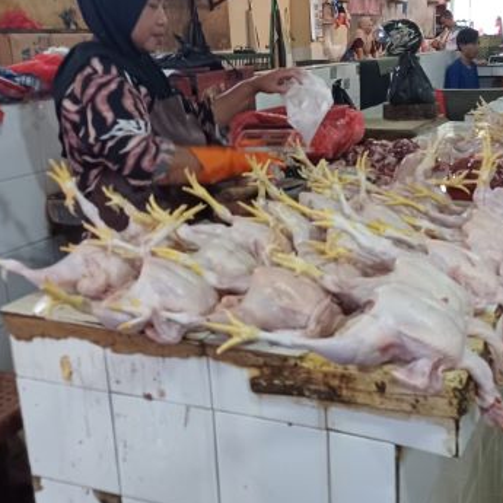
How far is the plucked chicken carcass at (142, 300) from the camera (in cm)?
137.1
